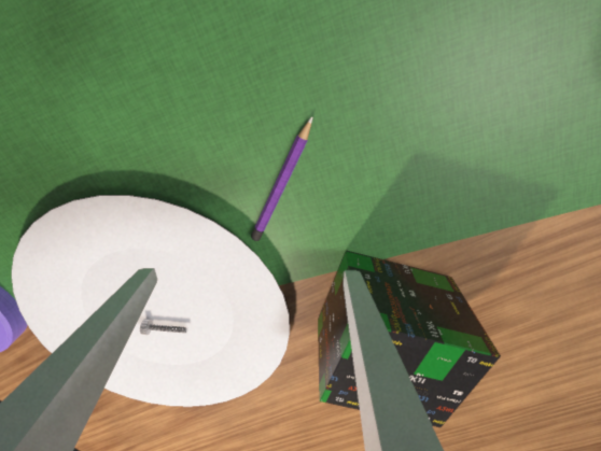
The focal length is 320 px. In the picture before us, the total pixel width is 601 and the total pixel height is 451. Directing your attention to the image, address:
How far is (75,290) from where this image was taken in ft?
0.953

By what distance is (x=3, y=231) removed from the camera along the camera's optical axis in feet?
0.883

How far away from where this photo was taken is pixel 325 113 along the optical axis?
216 mm

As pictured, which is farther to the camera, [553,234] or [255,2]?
[553,234]

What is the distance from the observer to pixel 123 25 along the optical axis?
0.194m

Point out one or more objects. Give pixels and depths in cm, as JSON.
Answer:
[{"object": "bolt", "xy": [150, 325], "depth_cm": 30.0}, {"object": "plate", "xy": [184, 295], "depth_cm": 29.1}, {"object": "box", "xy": [417, 330], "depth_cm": 20.4}, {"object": "pencil", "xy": [281, 181], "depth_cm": 23.2}]

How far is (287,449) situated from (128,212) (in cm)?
36.1

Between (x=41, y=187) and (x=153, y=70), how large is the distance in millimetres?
137

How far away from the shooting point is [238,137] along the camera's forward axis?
0.739 feet

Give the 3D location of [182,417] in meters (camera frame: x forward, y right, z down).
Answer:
(0.391, -0.144, 0.232)

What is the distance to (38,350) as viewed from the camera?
1.125ft

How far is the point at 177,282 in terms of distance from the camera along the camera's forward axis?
0.284m

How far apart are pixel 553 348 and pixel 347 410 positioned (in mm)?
215

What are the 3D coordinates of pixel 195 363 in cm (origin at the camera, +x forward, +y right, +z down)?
(33.4, -10.9, 14.3)

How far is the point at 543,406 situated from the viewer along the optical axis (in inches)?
14.00

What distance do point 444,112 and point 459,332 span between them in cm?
14.3
